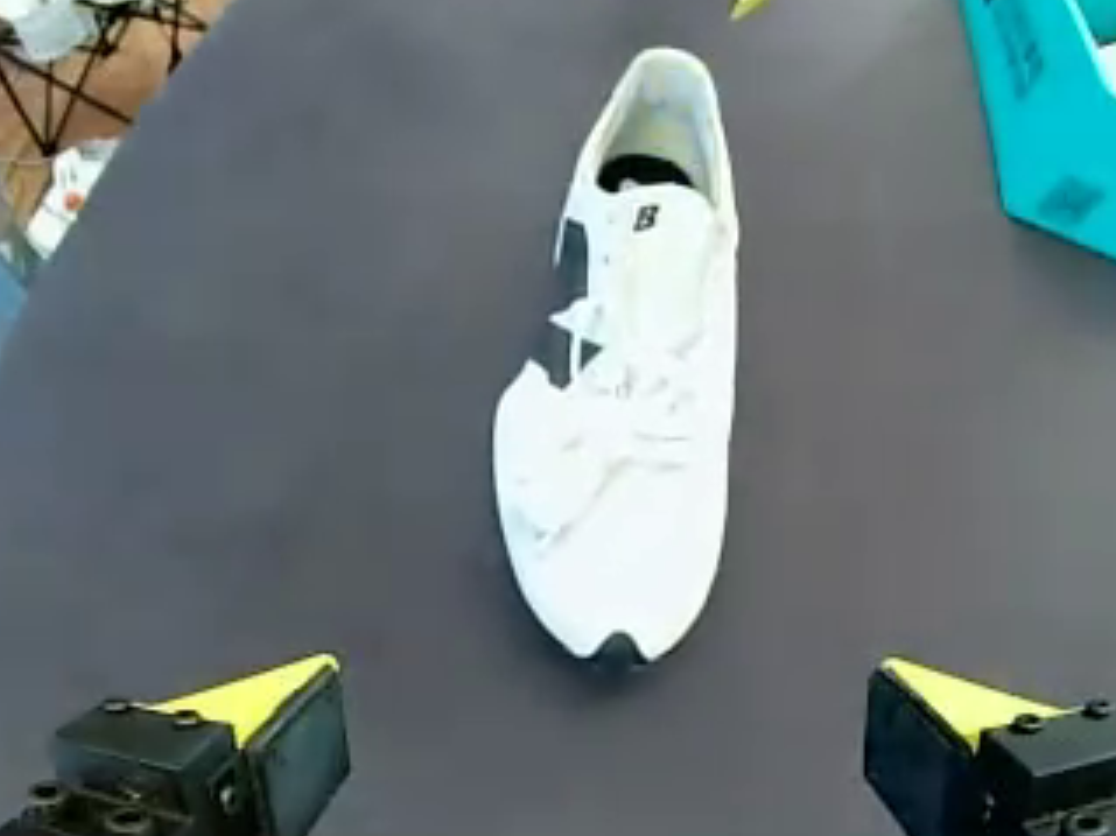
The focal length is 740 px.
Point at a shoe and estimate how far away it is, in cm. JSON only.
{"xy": [610, 435], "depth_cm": 29.6}
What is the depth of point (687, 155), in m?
0.373
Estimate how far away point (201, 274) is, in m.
0.389
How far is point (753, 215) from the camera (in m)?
0.448
